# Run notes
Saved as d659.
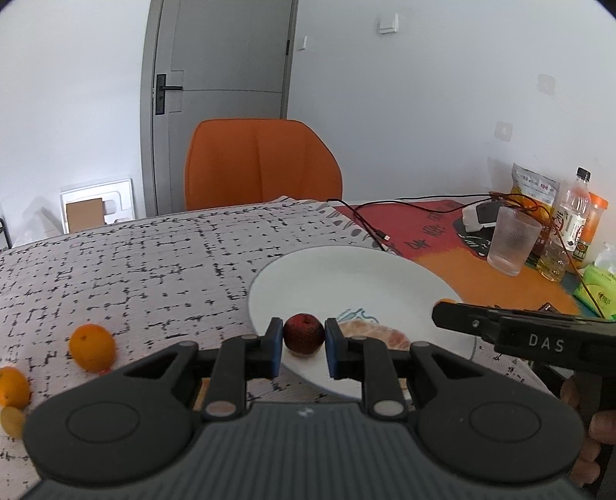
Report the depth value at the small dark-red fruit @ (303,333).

5in.

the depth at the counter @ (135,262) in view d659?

13in.

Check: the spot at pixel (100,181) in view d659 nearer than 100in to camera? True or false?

True.

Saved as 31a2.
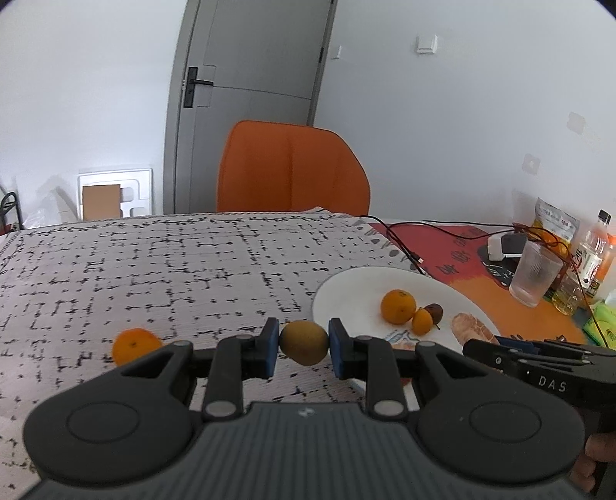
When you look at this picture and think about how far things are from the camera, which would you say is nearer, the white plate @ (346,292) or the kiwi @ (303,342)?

The kiwi.

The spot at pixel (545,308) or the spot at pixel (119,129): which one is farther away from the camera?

The spot at pixel (119,129).

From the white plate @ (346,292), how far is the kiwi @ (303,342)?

7in.

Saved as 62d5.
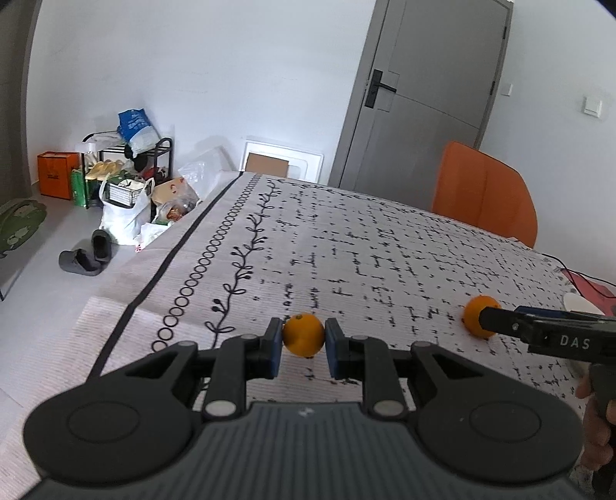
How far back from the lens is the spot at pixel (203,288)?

8in.

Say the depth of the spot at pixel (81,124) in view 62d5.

55in.

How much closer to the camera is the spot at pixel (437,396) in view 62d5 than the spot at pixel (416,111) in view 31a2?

35in.

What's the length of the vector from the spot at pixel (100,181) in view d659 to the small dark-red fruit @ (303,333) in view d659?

66in.

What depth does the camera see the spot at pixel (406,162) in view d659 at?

37in.

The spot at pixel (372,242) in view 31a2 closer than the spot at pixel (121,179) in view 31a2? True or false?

True.

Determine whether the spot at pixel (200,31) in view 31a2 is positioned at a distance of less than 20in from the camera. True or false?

False.

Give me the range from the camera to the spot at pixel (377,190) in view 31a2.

48in.

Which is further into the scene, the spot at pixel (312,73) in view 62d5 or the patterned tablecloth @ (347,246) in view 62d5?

The spot at pixel (312,73) in view 62d5.

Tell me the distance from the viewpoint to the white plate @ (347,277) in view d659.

12in.

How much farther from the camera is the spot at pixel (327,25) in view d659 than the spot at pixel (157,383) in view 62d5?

41in.

